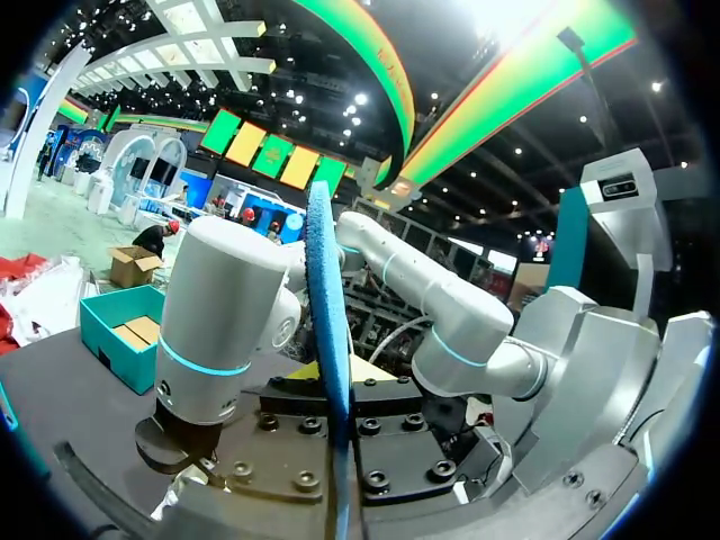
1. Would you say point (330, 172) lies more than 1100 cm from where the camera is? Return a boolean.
false
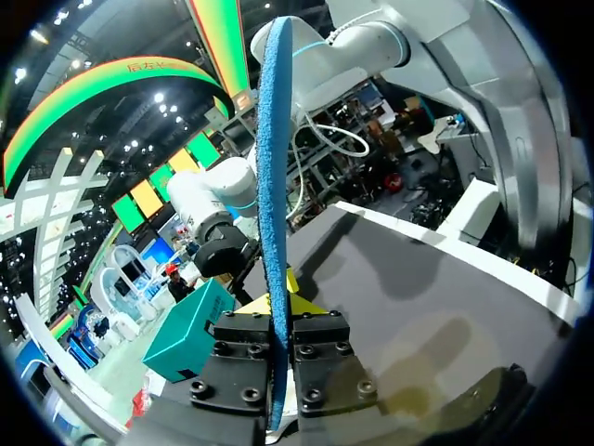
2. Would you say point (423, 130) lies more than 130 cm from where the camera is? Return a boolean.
true
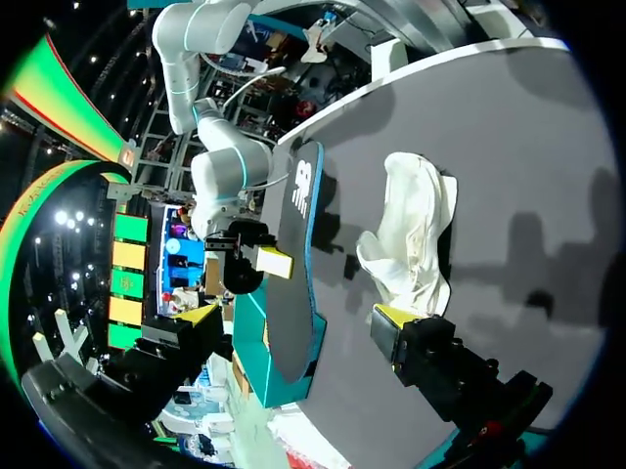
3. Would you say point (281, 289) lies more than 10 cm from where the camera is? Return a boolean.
true
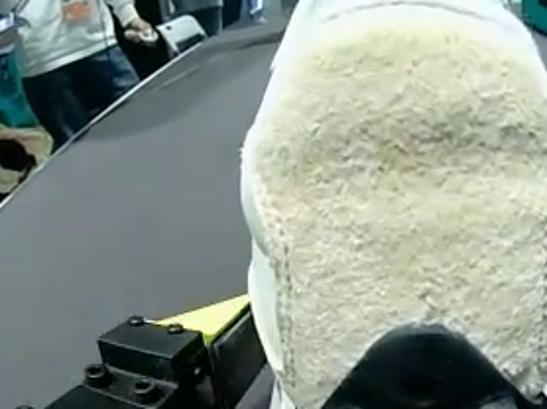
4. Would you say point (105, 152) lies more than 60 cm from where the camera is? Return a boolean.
false
